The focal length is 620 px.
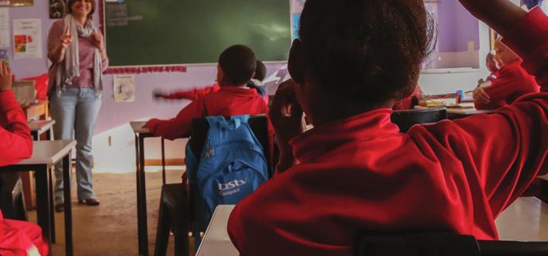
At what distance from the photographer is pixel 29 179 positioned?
14.1 feet

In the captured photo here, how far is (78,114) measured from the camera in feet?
14.6

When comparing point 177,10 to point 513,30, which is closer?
point 513,30

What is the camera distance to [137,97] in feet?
21.1

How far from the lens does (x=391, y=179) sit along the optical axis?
696 millimetres

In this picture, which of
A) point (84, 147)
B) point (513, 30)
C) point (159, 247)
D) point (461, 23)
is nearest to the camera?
point (513, 30)

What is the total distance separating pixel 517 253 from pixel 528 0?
18.8 ft

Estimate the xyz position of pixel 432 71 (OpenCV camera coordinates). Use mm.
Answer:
(1654, -589, 6598)

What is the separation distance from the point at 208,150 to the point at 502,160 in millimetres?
1760

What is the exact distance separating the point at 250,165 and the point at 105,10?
432 cm

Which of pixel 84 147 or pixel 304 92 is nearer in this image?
pixel 304 92

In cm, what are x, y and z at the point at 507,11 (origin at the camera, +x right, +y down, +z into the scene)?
(30, -15, 82)

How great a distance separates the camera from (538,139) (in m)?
0.78

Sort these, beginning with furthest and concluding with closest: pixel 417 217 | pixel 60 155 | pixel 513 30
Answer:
1. pixel 60 155
2. pixel 513 30
3. pixel 417 217

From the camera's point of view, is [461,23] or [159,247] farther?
[461,23]

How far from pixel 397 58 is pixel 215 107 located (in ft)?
6.73

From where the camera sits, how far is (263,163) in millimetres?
2518

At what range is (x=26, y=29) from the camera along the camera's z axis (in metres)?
6.19

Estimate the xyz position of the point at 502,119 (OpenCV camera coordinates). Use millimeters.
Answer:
(281, -10, 781)

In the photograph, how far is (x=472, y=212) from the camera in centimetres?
75

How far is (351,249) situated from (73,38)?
3995 millimetres

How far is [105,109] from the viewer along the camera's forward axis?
644cm

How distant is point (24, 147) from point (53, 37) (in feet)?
8.40
